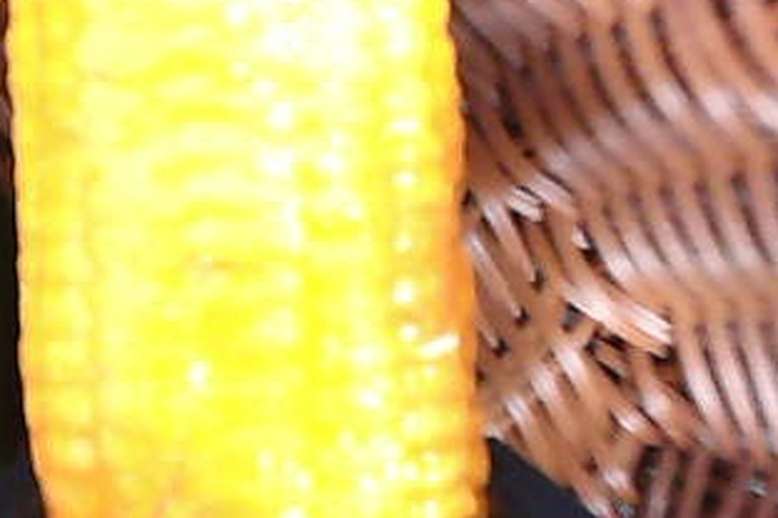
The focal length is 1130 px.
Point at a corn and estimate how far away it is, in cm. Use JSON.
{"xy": [238, 128], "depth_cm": 9.6}
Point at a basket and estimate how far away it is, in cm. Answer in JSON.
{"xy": [759, 63], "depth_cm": 11.5}
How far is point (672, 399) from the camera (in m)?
0.15
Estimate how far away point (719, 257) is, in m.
0.14
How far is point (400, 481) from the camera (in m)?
0.10
